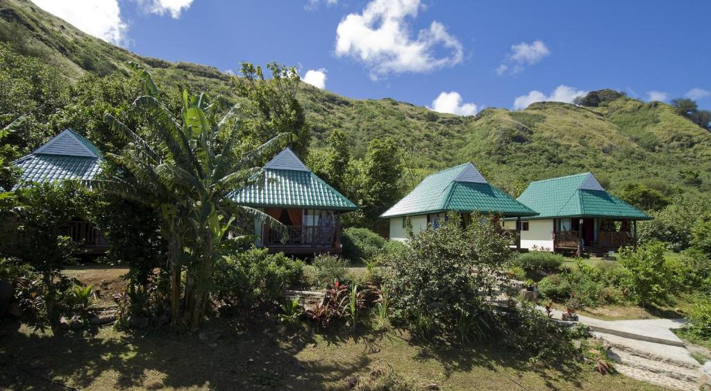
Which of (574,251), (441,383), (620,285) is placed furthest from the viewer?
(574,251)

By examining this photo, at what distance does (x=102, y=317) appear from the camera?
847 cm

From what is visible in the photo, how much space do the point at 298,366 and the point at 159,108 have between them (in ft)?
20.5

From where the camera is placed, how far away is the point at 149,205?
8.03 metres

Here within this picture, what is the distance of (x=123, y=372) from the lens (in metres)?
6.63

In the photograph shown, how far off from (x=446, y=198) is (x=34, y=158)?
1821 centimetres

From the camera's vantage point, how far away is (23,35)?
42.9 m

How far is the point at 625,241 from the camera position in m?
21.4

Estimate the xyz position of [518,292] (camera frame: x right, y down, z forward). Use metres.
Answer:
(5.26, 3.12, 11.44)

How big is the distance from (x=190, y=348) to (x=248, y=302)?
68.5 inches

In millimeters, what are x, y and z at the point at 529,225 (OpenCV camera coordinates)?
(11851, 2034, 24141)

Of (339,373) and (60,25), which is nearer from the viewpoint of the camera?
(339,373)

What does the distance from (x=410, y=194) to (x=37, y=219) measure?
1865 cm

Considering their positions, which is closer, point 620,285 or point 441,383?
point 441,383

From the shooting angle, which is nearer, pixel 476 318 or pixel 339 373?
pixel 339 373

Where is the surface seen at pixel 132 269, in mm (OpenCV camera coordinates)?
(-5213, 1735, 8273)

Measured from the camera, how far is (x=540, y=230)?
75.4 feet

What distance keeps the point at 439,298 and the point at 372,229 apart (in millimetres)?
19817

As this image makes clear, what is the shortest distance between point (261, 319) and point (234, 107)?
18.3ft

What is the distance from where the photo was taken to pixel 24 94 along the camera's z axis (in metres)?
23.2

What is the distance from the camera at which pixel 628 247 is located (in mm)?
12961

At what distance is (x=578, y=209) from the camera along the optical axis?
20188 mm

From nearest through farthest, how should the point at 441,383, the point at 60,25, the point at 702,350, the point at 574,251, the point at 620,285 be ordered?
the point at 441,383
the point at 702,350
the point at 620,285
the point at 574,251
the point at 60,25
